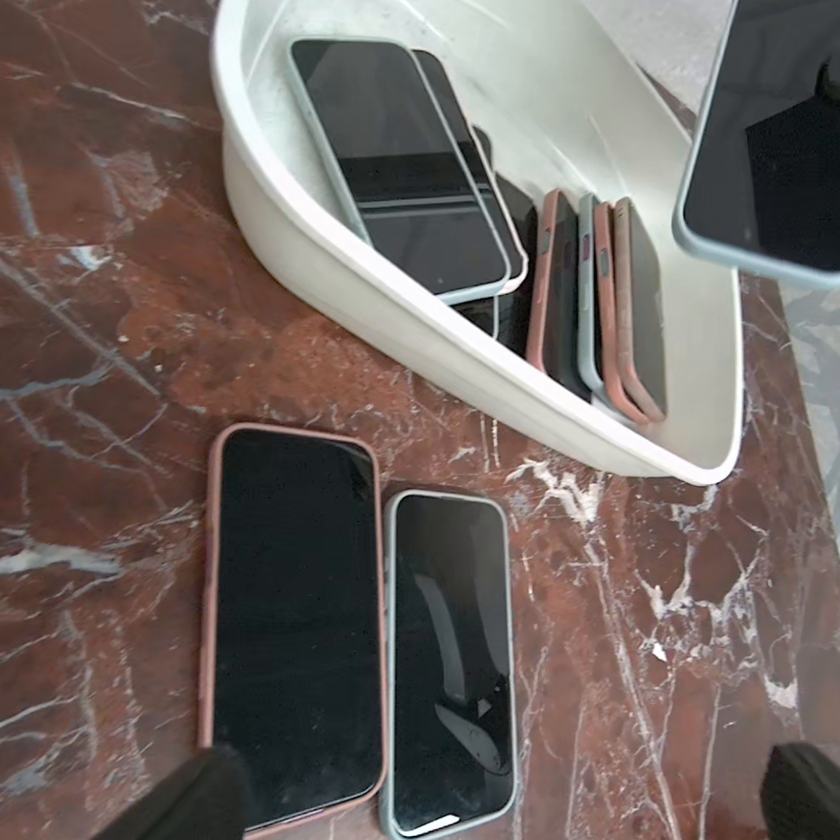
Ignoring sideways offset, the pink-cased phone located at [286, 430] is ahead of the fingertips along the tool axis by 0.16 m.
The arm's lateral step to align the jaws with the pink-cased phone located at [286, 430] is 0.10 m left.
